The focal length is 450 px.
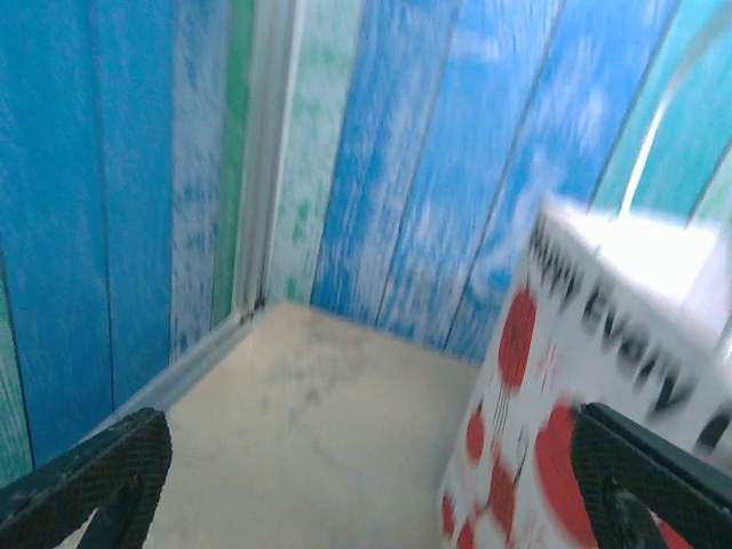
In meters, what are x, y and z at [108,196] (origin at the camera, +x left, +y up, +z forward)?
(0.201, 0.061, 0.342)

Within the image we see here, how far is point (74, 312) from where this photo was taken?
0.348 metres

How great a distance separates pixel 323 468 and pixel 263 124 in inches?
14.57

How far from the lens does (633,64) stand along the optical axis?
41.8 centimetres

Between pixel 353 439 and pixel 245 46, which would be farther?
pixel 245 46

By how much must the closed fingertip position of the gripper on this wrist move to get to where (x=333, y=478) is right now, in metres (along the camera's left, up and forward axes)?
(0.029, -0.136, 0.275)

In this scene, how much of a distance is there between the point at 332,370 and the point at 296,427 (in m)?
0.092

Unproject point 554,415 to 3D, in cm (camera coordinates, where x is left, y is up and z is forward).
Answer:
(-8.4, -6.4, 20.1)

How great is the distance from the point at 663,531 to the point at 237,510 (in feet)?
0.942

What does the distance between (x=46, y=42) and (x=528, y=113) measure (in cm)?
40.8

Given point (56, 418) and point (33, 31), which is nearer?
point (33, 31)

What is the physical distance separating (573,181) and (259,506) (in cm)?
42.8

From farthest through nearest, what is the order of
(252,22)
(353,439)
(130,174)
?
(252,22) > (353,439) > (130,174)

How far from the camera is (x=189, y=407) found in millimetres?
405

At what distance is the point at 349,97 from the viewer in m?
0.500

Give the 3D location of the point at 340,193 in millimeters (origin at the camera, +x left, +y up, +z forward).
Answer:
(34, 99, 545)

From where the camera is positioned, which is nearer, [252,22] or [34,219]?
[34,219]

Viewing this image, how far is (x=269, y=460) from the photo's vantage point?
374 millimetres

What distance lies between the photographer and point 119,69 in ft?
1.033

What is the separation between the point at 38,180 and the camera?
282mm

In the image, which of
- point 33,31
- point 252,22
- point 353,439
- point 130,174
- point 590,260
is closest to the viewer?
point 590,260

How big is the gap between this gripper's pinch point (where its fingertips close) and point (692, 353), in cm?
10.4

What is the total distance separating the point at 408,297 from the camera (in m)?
0.572

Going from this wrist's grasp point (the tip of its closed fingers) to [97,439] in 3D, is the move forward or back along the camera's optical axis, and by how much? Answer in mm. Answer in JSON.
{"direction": "back", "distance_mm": 19}

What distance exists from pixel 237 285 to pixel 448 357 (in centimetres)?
29.3

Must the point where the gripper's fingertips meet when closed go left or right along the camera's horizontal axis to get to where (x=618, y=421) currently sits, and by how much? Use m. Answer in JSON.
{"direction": "right", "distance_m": 0.045}

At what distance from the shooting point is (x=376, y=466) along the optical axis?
39.0 cm
